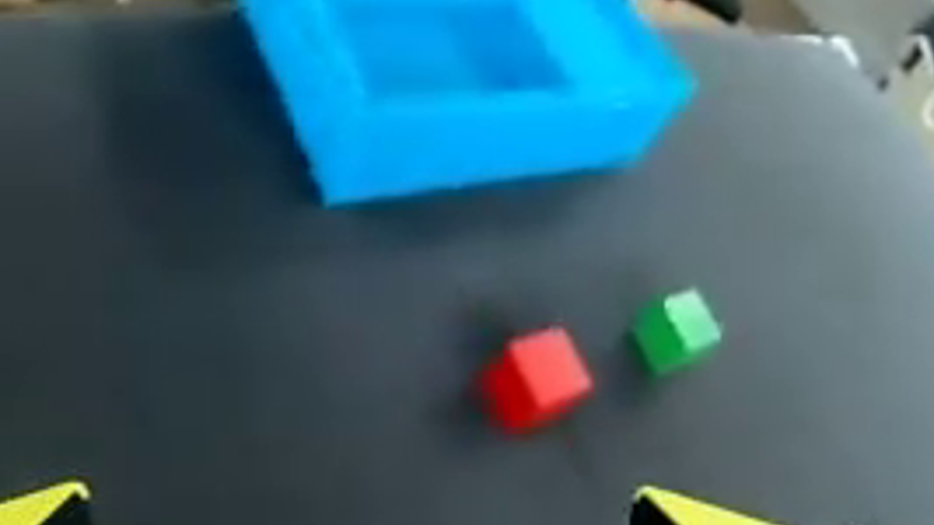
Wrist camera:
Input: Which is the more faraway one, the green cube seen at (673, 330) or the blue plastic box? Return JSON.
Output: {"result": "blue plastic box"}
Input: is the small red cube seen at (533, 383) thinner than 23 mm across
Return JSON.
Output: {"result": false}
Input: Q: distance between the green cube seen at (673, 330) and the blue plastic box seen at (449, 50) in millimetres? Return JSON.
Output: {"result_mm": 225}
